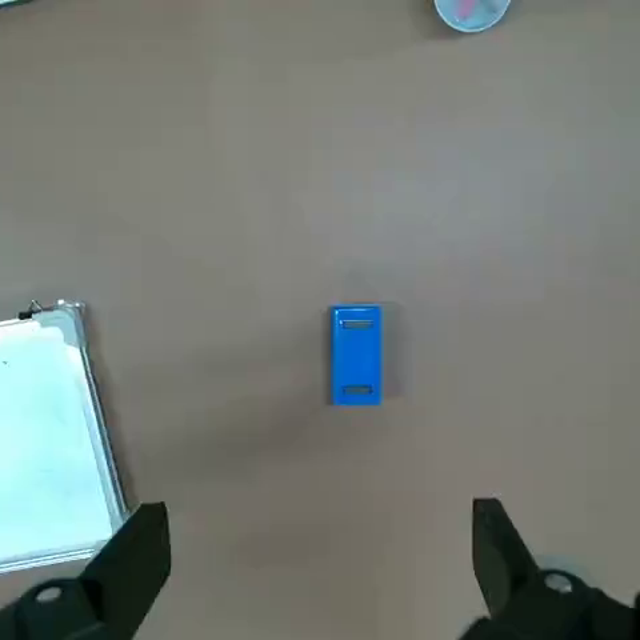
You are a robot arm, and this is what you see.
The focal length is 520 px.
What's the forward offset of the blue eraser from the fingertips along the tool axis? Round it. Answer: 16 inches
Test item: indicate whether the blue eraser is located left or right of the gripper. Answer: right
